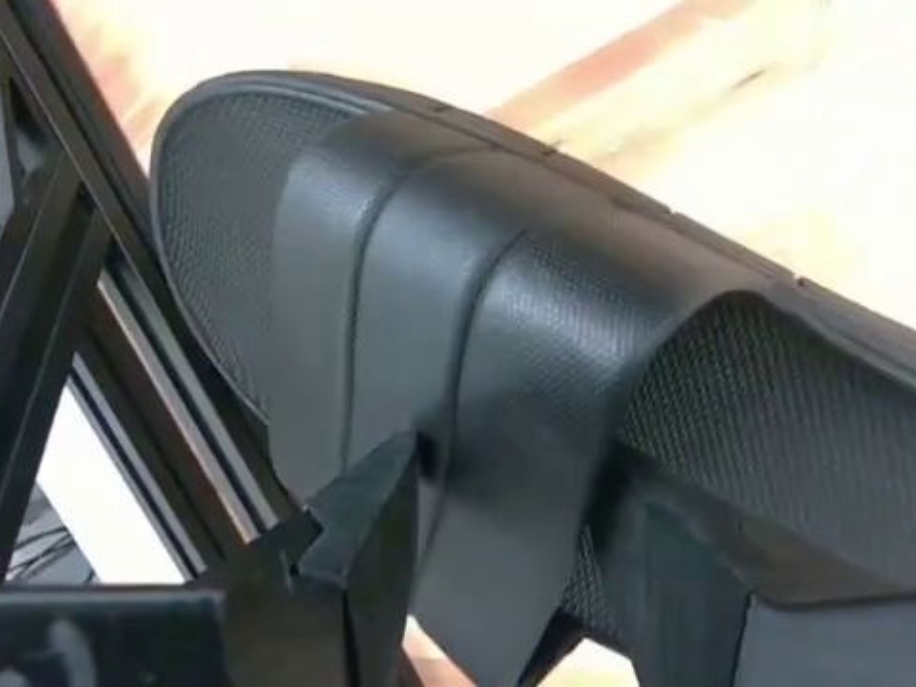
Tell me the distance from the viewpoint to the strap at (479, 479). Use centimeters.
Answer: 10.1 centimeters
